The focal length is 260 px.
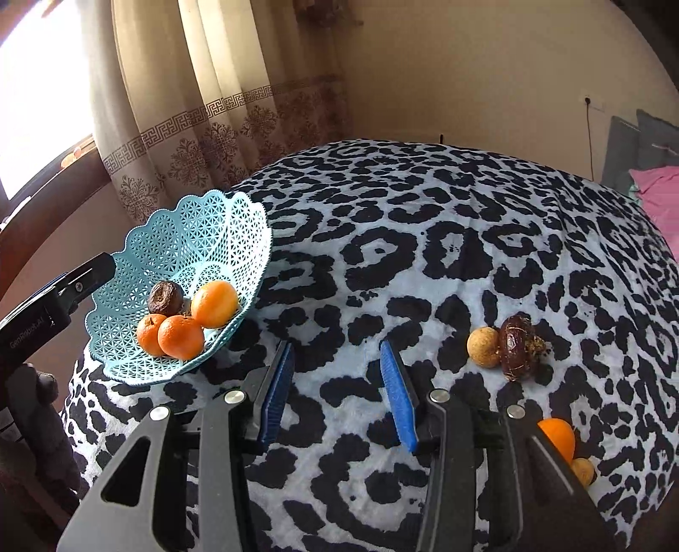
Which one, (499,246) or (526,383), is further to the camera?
(499,246)

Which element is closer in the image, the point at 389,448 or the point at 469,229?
the point at 389,448

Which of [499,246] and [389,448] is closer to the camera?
[389,448]

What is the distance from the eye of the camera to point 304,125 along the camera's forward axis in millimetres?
1099

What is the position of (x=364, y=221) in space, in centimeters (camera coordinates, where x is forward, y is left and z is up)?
(26.8, -2.8, 6.2)

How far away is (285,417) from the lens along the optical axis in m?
0.15

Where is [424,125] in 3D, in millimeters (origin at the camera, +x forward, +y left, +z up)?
(1280, -509, 905)

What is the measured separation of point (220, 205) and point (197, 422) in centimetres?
24.5

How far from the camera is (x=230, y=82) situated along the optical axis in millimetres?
620

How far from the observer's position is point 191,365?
13.9cm

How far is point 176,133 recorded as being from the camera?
483 millimetres

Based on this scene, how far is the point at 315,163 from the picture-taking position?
0.40 meters

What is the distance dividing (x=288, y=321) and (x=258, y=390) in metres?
0.12

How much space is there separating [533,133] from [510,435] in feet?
5.33

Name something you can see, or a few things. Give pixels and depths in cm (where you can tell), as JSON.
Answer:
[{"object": "tan round fruit", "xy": [484, 346], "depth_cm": 14.0}, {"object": "small tan fruit", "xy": [584, 469]}, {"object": "bed", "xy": [424, 237], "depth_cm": 23.3}]

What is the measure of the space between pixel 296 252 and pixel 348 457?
190 millimetres

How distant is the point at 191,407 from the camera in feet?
0.52

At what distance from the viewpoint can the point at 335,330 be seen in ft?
0.62
